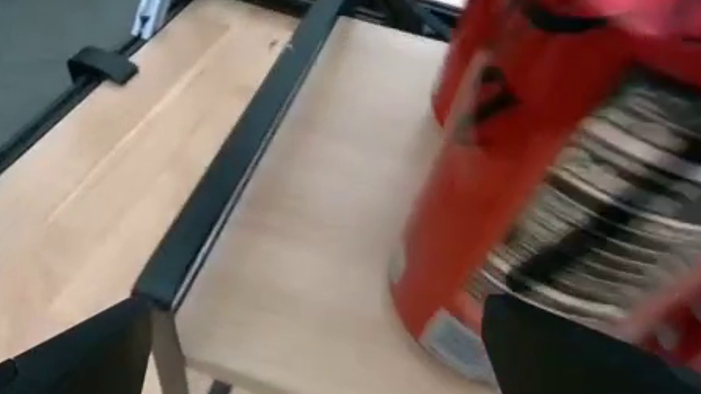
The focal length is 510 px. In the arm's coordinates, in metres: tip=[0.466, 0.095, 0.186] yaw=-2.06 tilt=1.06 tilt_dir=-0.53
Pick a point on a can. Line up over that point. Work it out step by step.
Can: pixel (563, 176)
Going straight down, the gripper lands at: (302, 389)
Gap right in the picture ≈ 0.042 m
Gap up in the picture ≈ 0.013 m
Picture right, in the arm's axes = (cos(yaw), sin(yaw)) = (cos(-2.06), sin(-2.06)) = (-0.470, -0.883)
Picture up, in the arm's axes = (-sin(yaw), cos(yaw)) = (0.883, -0.470)
Move = gap right * picture right + gap up * picture up = 0.042 * (-0.470, -0.883) + 0.013 * (0.883, -0.470) = (-0.008, -0.043) m
New position = tip + move = (0.466, 0.095) + (-0.008, -0.043) = (0.458, 0.052) m
Distance to move = sqrt((-0.008)^2 + (-0.043)^2) = 0.044 m
Lined up already (within 0.02 m)? 0.044 >= 0.02, so no
